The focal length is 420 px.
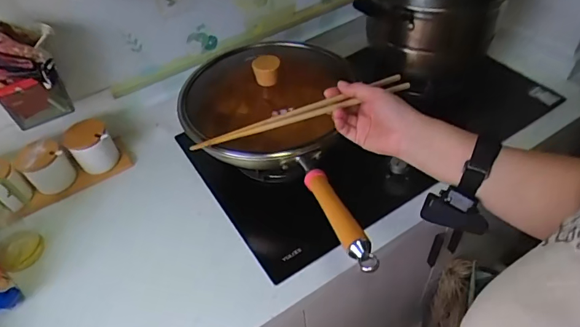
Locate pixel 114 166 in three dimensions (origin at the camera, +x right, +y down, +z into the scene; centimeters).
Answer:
(-37.6, 0.6, 89.9)

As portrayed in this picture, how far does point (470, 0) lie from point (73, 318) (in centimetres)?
90.9

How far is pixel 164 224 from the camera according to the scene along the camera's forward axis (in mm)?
824

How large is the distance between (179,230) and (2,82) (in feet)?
1.273

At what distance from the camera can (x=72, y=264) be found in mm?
761

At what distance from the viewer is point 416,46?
0.856m

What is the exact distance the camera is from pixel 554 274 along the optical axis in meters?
0.241

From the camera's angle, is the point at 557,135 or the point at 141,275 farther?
the point at 557,135

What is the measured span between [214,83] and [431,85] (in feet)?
1.521

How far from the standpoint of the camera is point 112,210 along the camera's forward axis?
834 millimetres

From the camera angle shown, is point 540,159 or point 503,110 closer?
point 540,159

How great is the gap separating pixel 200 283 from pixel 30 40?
50.5 centimetres

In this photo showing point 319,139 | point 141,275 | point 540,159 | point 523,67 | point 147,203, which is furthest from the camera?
point 523,67

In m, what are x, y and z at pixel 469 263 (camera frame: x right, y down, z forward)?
(0.477, 0.265, 1.113)

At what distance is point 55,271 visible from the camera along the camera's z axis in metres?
0.749

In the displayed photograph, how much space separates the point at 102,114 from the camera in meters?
0.911

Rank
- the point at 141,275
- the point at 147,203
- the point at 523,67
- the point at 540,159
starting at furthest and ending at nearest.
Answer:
the point at 523,67 > the point at 147,203 > the point at 141,275 > the point at 540,159

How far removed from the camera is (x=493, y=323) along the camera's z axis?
258 mm

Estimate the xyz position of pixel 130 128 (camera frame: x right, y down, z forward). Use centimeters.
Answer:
(-35.8, -7.9, 94.1)

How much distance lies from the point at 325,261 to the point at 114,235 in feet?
1.352

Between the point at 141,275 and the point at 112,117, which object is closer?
the point at 141,275

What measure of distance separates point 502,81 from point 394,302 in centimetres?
60.7

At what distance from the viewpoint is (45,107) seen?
75.1cm
